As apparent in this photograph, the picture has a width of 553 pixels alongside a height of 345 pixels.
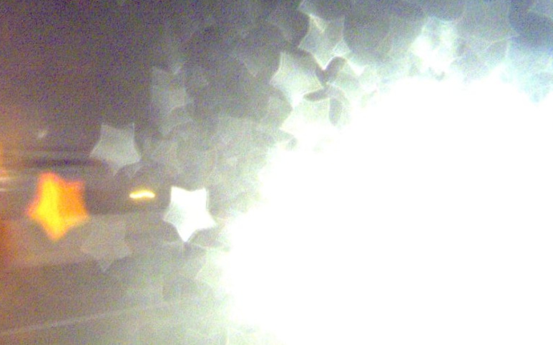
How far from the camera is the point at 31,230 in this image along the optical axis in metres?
7.24

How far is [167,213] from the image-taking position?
8947 mm

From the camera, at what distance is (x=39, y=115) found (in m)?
7.29

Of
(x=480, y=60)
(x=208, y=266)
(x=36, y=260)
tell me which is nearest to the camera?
(x=36, y=260)

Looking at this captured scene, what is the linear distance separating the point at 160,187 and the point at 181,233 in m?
0.67

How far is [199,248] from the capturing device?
9370 mm

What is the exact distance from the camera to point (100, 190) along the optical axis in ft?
26.2

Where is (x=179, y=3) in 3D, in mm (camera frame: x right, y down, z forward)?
(-1250, -2114, 9125)

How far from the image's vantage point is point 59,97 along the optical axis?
24.7 ft

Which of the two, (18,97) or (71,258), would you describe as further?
(71,258)

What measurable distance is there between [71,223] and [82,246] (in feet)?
0.93

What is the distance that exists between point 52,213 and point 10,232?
0.56m

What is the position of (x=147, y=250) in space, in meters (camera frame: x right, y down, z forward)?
(-1.59, 0.93, 8.65)

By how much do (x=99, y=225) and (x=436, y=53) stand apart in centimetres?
894

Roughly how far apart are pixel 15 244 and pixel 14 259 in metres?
0.17

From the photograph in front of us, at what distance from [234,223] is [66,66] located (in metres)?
3.47

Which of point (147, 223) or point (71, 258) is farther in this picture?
point (147, 223)

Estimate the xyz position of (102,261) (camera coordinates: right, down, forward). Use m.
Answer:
(-2.01, 1.00, 8.11)

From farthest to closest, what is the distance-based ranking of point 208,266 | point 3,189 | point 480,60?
point 480,60 > point 208,266 > point 3,189

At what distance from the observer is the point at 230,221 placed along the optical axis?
32.6ft

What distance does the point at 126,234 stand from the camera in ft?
27.5

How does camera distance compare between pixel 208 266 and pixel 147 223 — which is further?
pixel 208 266

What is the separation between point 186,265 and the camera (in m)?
9.46
